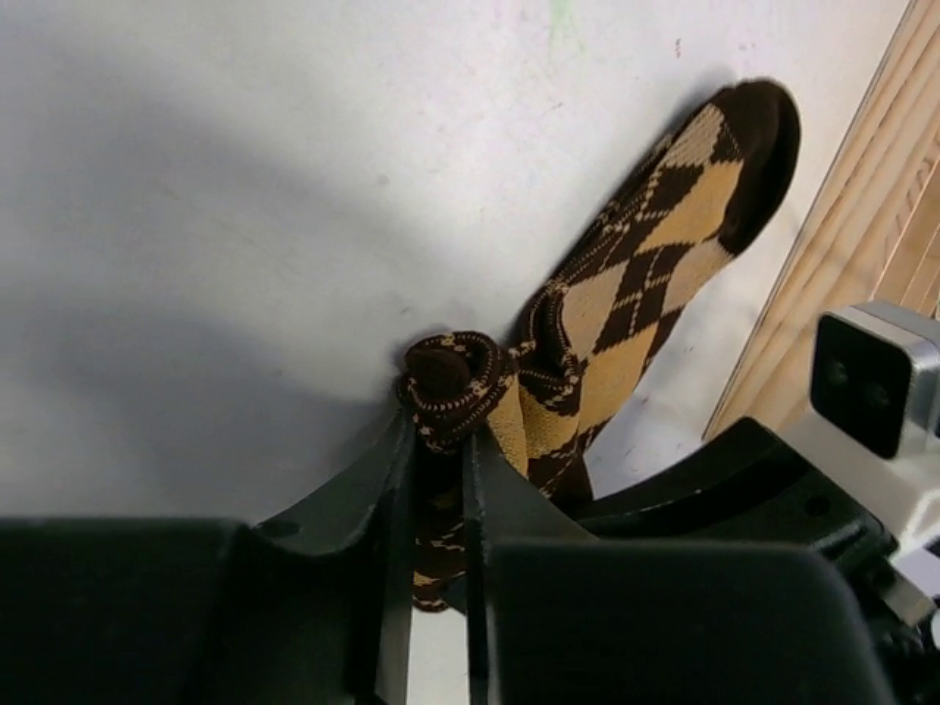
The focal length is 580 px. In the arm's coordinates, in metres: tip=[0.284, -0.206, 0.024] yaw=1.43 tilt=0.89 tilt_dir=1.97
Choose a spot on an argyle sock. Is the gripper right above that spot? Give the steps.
Argyle sock: pixel (713, 182)
Spot straight below the gripper: (406, 402)
Error right in the picture ≈ 0.123 m
Error up in the picture ≈ 0.048 m
Picture right, in the arm's axes = (cos(yaw), sin(yaw)) = (cos(1.43), sin(1.43)) = (0.140, 0.990)
Picture up, in the arm's axes = (-sin(yaw), cos(yaw)) = (-0.990, 0.140)
Move = error right · picture right + error up · picture up = 0.123 · (0.140, 0.990) + 0.048 · (-0.990, 0.140) = (-0.030, 0.128) m
Target = tip + move = (0.284, -0.206) + (-0.030, 0.128) = (0.254, -0.078) m
Length of the move = √((-0.030)² + 0.128²) = 0.131 m
Lined up (within 0.02 m)? 0.131 ≥ 0.02, so no
